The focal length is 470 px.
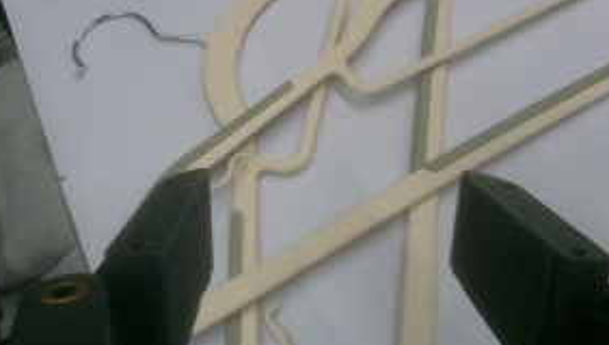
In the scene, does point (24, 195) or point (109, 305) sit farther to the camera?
point (24, 195)

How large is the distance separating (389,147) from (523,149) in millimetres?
60

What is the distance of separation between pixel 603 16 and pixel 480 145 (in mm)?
111

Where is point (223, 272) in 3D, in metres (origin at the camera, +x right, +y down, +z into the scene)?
(-0.034, 0.042, 0.196)

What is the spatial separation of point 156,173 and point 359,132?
9.9cm

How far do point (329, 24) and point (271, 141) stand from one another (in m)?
0.08

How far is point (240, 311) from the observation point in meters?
0.18

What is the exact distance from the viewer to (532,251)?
7.7cm

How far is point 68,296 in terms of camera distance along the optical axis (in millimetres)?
65

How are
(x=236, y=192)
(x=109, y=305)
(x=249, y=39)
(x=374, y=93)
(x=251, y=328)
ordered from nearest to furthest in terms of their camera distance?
(x=109, y=305) → (x=251, y=328) → (x=236, y=192) → (x=374, y=93) → (x=249, y=39)

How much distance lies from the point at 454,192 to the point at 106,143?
0.555 feet

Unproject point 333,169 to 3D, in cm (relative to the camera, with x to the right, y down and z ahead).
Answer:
(1.3, -0.2, 21.7)

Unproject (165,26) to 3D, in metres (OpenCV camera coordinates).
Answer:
(-0.082, -0.086, 0.272)

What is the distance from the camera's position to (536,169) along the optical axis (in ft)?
0.69

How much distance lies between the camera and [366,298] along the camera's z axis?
0.611ft

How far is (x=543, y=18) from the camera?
253mm

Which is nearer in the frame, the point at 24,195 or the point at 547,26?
the point at 547,26

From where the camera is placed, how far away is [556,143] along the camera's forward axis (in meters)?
0.21

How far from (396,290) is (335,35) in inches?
5.55

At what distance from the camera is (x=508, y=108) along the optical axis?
22.6 cm

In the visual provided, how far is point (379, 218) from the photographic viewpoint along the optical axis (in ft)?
0.66

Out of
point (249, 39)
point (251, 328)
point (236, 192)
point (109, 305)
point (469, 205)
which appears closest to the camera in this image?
point (109, 305)
